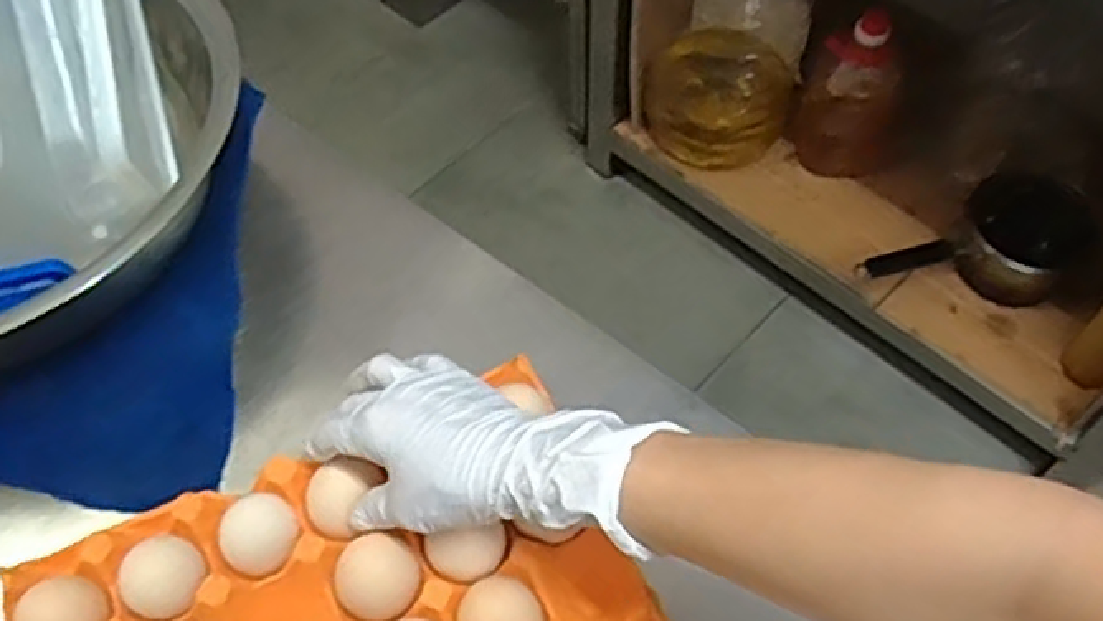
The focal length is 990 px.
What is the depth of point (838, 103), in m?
1.406
